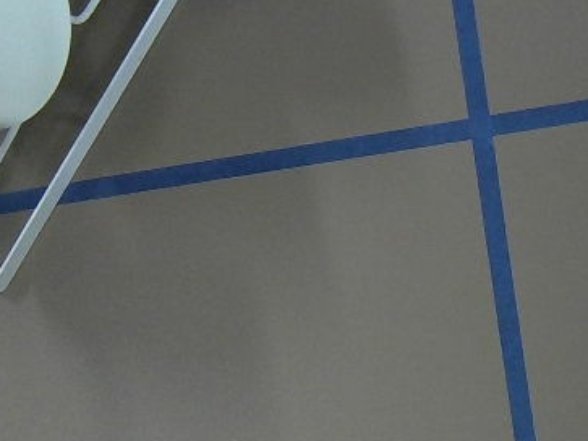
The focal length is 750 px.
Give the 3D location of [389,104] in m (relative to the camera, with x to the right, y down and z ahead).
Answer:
(0.045, -0.055, 0.359)

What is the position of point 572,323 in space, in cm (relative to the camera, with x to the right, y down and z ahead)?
(13.1, 4.8, 34.2)

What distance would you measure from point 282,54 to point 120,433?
0.662 feet

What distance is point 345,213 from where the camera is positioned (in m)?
0.361

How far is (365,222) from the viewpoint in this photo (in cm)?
36.0

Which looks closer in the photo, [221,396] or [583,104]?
[583,104]

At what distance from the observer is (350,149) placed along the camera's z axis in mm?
362

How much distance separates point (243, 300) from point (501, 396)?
0.132 m

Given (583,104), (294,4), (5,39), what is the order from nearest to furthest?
(5,39), (583,104), (294,4)

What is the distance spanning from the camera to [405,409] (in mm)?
354

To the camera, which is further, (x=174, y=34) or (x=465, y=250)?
(x=174, y=34)

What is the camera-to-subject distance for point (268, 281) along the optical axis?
0.367 m

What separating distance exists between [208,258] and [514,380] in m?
0.159

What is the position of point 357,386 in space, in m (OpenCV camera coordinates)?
(0.030, 0.080, 0.359)

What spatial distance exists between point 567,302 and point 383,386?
0.317 feet

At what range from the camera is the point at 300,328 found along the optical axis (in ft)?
1.194

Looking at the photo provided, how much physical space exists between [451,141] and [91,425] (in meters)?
0.225

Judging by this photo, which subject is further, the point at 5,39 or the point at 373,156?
the point at 373,156

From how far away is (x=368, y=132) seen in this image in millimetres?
361

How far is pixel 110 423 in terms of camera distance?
0.379 m

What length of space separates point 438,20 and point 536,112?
0.208 ft

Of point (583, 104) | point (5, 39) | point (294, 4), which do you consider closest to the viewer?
point (5, 39)

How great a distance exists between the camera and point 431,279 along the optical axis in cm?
35.4
